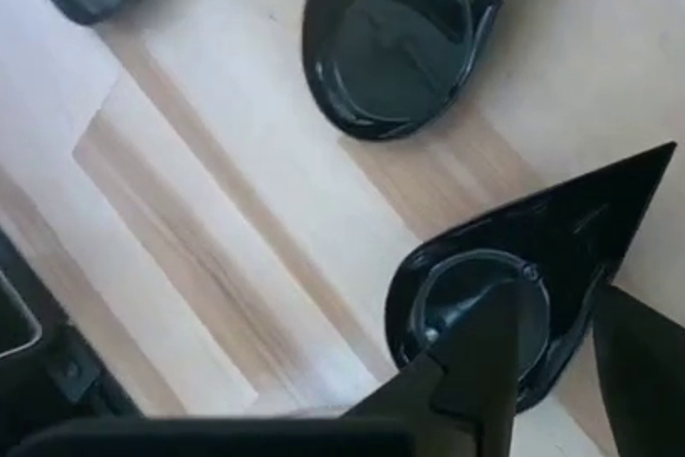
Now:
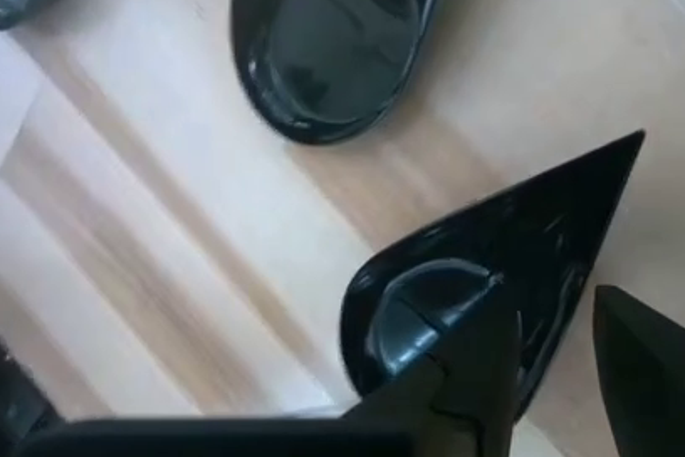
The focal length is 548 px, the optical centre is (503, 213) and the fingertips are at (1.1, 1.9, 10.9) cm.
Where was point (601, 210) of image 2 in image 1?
[632, 213]
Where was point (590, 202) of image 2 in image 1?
[621, 204]
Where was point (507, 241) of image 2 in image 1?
[543, 236]
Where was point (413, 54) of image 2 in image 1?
[471, 64]
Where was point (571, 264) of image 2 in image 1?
[602, 260]
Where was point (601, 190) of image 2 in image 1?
[632, 194]
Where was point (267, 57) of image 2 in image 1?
[332, 62]
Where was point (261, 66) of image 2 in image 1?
[326, 69]
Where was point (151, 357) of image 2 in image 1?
[202, 326]
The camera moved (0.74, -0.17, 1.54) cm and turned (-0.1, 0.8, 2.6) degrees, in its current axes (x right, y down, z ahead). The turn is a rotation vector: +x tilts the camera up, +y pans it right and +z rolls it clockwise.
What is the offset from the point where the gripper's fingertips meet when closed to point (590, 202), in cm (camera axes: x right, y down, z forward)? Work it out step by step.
Match in image 1: (621, 204)
Lens distortion: small
Corrected for the turn = (621, 204) rotated by (0.1, -0.8, -2.6) degrees = (612, 198)
Disparity in x = 612 - 590 = 22 px
Pixels from centre = 612 - 503 = 109 px
Depth = (focal length · move right - pixels from centre · move ahead) / disparity = (548 · 0.74 - 109 · 1.54) / 22 = (405.52 - 167.86) / 22 = 237.66 / 22 = 10.8 cm
Right of the camera = (x - centre x) · depth / focal length = (590 - 503) · 10.8 / 548 = 1.7 cm
Down from the camera = (y - centre y) · depth / focal length = (202 - 213) · 10.8 / 548 = -0.2 cm
From the fingertips = (right, down, depth) - fingertips = (1.7, -0.2, 10.8) - (1.1, 1.9, 10.9) = (0.6, -2.1, -0.1) cm
Is that point where the fingertips would close? no
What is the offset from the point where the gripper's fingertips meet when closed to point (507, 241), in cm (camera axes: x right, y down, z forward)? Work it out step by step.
Match in image 1: (543, 236)
Lens distortion: small
Corrected for the turn = (543, 236) rotated by (0.1, -0.8, -2.6) degrees = (536, 233)
Disparity in x = 536 - 507 = 29 px
Pixels from centre = 536 - 503 = 33 px
Depth = (focal length · move right - pixels from centre · move ahead) / disparity = (548 · 0.74 - 33 · 1.54) / 29 = (405.52 - 50.82) / 29 = 354.7 / 29 = 12.2 cm
Right of the camera = (x - centre x) · depth / focal length = (507 - 503) · 12.2 / 548 = 0.1 cm
Down from the camera = (y - centre y) · depth / focal length = (241 - 213) · 12.2 / 548 = 0.6 cm
From the fingertips = (right, down, depth) - fingertips = (0.1, 0.6, 12.2) - (1.1, 1.9, 10.9) = (-1.0, -1.3, 1.3) cm
Is that point where the fingertips would close? no
